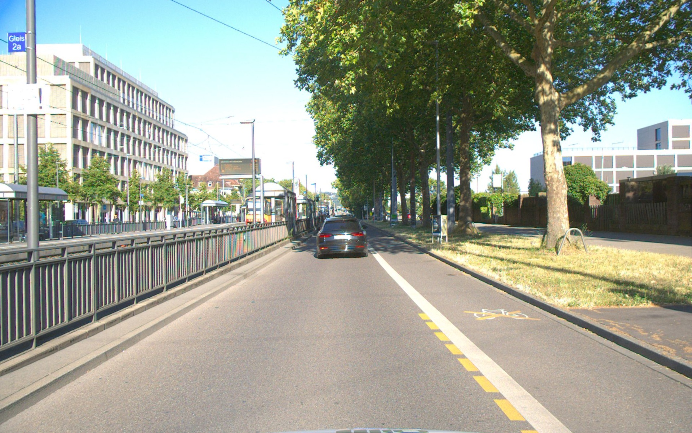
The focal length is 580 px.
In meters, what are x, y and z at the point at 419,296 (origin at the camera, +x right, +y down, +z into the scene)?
(1.27, 1.49, 10.90)

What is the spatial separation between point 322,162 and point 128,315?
121ft

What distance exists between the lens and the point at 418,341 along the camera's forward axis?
7.19 meters

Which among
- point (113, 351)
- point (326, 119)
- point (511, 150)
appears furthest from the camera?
point (511, 150)

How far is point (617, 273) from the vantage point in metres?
12.6

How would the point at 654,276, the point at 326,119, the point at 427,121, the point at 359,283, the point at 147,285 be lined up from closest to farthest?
the point at 147,285, the point at 654,276, the point at 359,283, the point at 427,121, the point at 326,119

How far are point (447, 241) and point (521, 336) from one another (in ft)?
62.0

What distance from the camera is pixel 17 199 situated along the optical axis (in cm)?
2899

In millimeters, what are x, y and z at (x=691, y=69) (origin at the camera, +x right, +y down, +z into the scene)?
(12067, -4854, 20643)

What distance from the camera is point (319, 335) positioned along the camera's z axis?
24.9ft

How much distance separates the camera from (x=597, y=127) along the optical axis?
31.6m

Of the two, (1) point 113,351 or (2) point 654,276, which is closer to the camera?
(1) point 113,351

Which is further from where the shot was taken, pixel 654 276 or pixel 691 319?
pixel 654 276

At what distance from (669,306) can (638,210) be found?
23.0 metres

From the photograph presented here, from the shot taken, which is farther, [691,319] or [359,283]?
[359,283]

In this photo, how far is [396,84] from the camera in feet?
76.1

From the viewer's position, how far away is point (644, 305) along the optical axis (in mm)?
9005

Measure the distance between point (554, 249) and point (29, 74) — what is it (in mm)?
15080

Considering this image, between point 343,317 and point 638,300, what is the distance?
4.66 metres

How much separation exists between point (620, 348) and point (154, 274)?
22.7ft

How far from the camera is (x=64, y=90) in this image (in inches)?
3054

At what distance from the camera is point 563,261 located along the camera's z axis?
15.4 m

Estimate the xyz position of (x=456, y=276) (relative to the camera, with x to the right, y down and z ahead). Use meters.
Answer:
(2.55, 1.47, 14.16)
